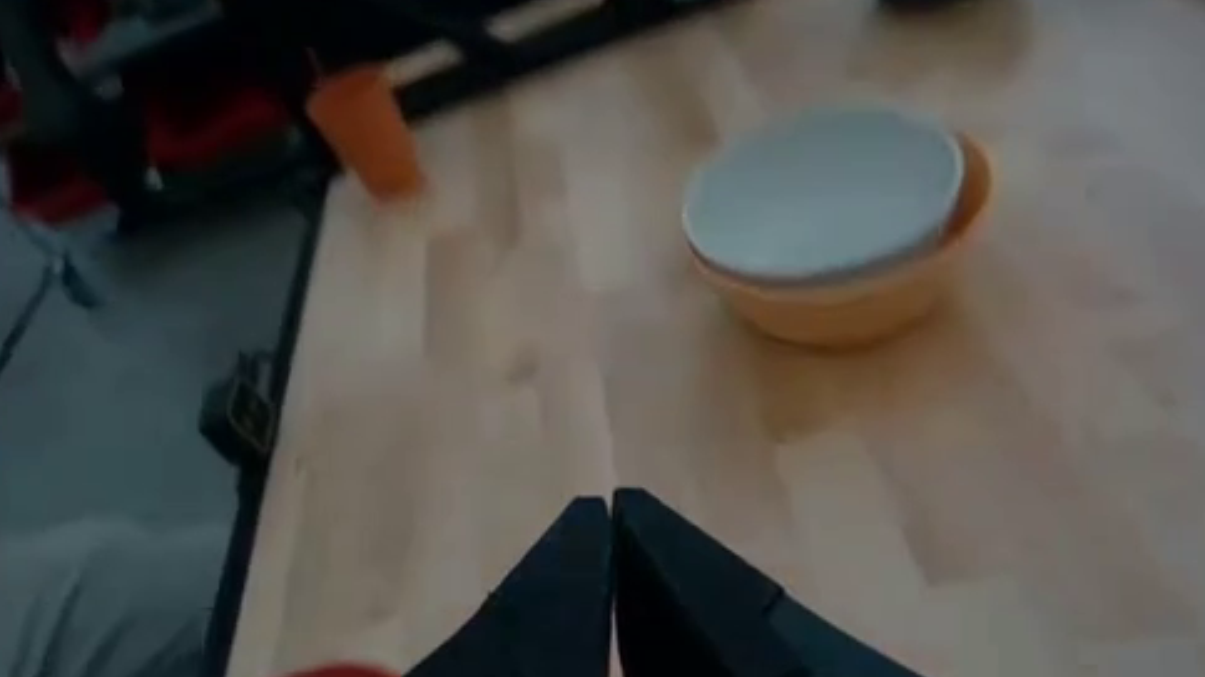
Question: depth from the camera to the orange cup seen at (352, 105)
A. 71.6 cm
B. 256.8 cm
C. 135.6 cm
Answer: A.

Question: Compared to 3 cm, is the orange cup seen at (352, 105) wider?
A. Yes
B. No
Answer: A.

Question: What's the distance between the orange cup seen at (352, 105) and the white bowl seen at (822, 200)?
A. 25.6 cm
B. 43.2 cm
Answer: B.

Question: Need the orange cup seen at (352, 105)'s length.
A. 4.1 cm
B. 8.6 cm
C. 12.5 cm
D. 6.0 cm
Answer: C.

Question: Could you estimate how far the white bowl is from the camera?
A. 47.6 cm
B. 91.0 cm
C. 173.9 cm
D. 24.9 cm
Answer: A.

